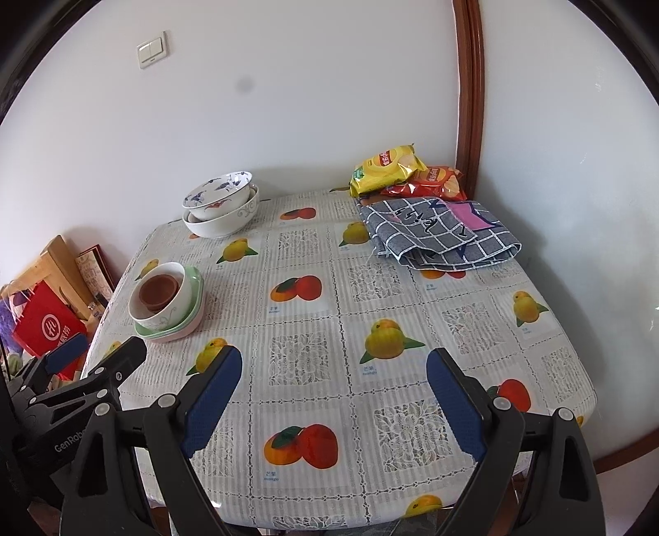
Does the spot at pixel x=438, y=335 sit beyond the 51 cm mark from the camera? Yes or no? No
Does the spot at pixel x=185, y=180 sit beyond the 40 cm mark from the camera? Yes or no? Yes
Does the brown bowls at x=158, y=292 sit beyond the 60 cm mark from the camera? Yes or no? No
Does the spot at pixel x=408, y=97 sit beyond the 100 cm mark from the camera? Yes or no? No
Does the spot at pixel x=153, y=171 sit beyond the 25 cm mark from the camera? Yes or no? Yes
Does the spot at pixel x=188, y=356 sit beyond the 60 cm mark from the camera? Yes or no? No
